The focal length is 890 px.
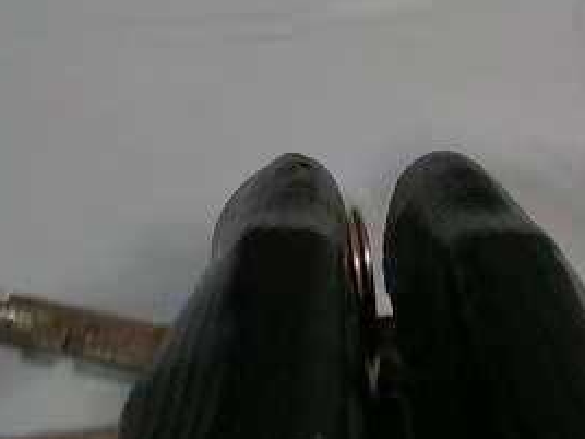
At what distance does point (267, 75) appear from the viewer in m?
0.145

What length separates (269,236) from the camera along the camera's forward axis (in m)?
0.077

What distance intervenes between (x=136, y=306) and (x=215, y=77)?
0.045m

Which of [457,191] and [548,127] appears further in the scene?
[548,127]

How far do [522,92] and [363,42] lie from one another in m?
0.028

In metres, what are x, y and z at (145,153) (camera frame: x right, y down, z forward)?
(-0.022, -0.010, 0.133)

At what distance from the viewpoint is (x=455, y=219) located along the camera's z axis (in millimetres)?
81

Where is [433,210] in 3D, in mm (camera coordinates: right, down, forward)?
(13, -1, 85)

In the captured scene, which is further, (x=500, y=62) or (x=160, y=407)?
(x=500, y=62)

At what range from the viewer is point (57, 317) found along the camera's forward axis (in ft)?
0.364

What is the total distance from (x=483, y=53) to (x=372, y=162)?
33mm

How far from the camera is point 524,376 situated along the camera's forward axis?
65 mm

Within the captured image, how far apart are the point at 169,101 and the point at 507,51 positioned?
59 millimetres

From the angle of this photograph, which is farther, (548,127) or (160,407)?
(548,127)

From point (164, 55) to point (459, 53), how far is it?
5.0 centimetres

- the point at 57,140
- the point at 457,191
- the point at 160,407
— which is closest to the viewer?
the point at 160,407

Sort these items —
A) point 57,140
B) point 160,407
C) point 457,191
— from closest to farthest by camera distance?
point 160,407
point 457,191
point 57,140

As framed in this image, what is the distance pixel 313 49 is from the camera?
15.0cm

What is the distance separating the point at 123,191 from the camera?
0.421ft

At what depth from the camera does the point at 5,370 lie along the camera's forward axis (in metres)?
0.110

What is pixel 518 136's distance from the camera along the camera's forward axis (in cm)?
14.2

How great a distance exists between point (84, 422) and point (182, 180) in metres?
0.039

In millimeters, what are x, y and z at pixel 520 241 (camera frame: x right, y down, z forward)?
(19, 2, 76)
